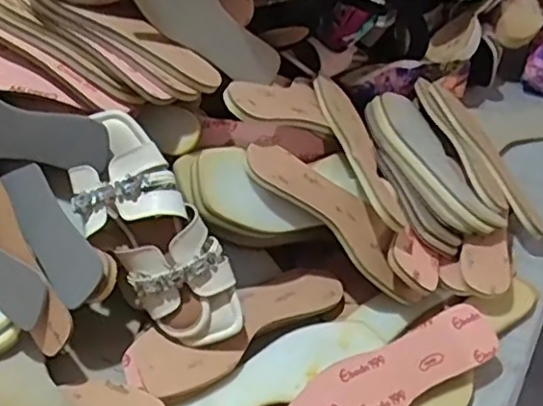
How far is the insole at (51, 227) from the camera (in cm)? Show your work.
Edge pixels: (18, 168), (89, 297)
Actual size ≈ 14.4 cm
Apparent size = √((89 − 18)² + (297 − 168)²) = 147 px
Focal length ≈ 640 px
Distance = focal length × actual size / apparent size = 640 × 14.4 / 147 = 62.7 cm
